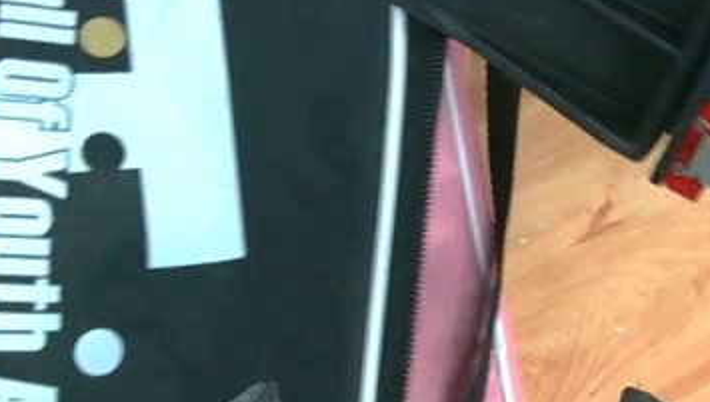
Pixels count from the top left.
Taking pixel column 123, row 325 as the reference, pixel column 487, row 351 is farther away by 4.7 centimeters.
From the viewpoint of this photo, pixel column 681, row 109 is 17.8 centimeters away.
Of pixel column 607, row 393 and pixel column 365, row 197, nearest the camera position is pixel column 365, row 197.
